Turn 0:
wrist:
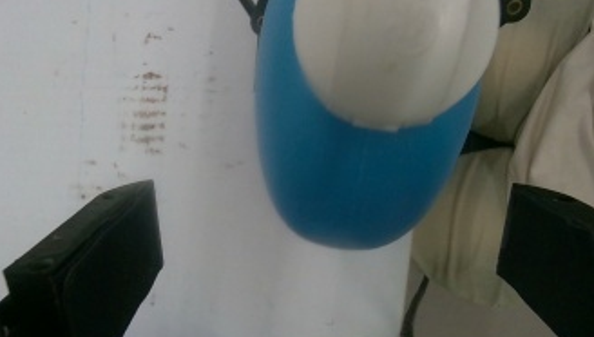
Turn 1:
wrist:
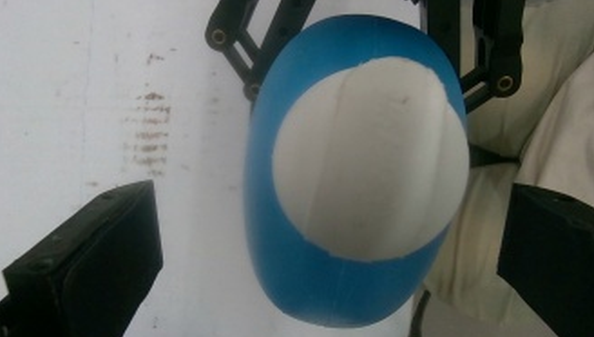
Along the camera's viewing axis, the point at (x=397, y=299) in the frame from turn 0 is 34.3 centimeters out.
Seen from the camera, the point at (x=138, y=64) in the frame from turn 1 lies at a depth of 34.4 centimeters.
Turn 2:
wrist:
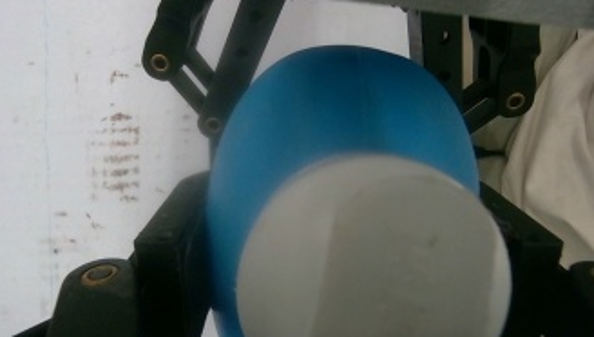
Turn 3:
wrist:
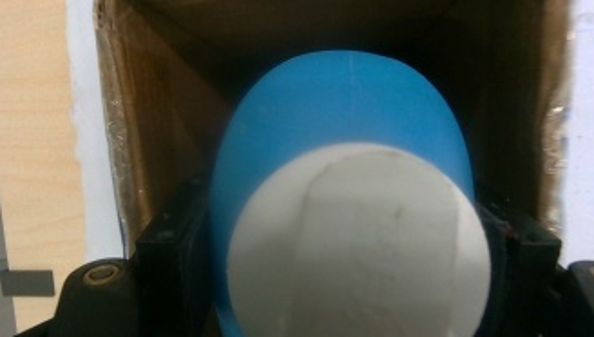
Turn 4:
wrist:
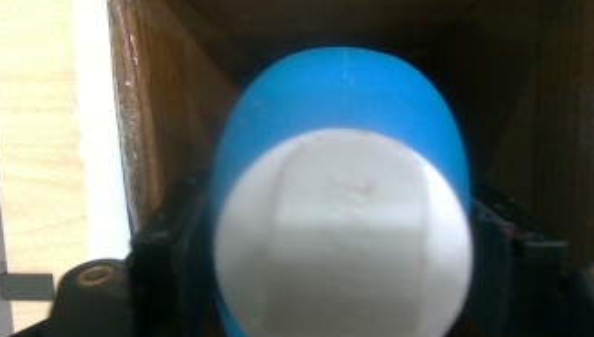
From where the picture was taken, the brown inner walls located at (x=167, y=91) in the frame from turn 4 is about 9.5 centimeters away.
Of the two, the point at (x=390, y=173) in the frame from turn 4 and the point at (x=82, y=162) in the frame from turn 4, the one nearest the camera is the point at (x=390, y=173) in the frame from turn 4.
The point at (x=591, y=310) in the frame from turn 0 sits 7.0 centimeters from the camera.
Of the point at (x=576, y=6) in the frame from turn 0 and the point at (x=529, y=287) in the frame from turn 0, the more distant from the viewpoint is the point at (x=576, y=6) in the frame from turn 0.
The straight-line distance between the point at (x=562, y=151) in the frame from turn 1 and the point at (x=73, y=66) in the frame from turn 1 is 47.4 centimeters.
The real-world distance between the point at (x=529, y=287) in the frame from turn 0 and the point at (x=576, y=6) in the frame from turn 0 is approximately 45.3 centimeters.
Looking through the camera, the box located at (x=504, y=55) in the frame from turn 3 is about 10.0 centimeters away.
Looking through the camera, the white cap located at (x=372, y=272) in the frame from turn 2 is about 5.4 centimeters away.
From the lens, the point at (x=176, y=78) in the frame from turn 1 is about 34.3 centimeters away.
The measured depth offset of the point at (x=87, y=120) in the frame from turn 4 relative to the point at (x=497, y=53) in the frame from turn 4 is 13.2 centimeters.
